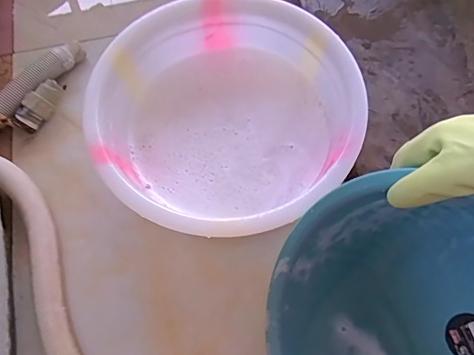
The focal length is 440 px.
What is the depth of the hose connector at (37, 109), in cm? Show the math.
Edge pixels: (54, 80), (25, 131)
Real size: about 9.2 cm
Apparent size = sqrt((54 - 25)^2 + (131 - 80)^2) = 59 px
Distance from the camera = focal length * real size / apparent size = 440 * 9.2 / 59 = 68.6 cm
